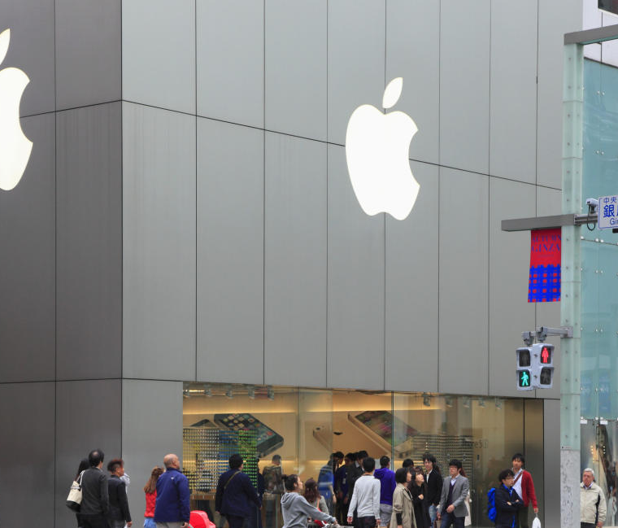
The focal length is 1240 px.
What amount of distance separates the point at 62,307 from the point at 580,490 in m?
9.22

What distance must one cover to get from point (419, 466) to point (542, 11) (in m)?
11.4

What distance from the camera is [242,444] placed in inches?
883

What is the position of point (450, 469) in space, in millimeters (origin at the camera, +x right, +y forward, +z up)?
(2464, 21643, -3574)

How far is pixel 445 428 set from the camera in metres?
26.6

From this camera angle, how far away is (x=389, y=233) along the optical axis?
2541 centimetres

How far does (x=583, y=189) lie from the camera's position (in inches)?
1172

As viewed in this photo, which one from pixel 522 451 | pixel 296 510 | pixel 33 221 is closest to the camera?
pixel 296 510

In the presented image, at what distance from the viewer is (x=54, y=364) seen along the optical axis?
21708mm

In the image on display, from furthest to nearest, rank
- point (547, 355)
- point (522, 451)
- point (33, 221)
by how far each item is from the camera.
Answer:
point (522, 451) > point (33, 221) > point (547, 355)

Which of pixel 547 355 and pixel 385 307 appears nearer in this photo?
pixel 547 355

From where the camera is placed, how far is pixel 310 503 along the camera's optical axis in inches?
640

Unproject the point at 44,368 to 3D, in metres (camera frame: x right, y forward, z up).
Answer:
(-4.66, 21.84, -1.83)

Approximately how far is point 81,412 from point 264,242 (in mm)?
4621

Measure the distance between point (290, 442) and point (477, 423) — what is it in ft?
19.0

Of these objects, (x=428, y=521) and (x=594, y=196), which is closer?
(x=428, y=521)

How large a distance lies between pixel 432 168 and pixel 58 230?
27.7 feet

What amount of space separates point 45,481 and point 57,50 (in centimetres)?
761

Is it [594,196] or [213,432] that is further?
[594,196]

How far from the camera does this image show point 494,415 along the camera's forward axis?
27.9 meters

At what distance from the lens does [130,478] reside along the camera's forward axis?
67.6 feet

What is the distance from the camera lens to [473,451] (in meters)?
27.2

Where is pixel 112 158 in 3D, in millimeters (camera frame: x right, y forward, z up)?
(-3352, 21210, 1804)
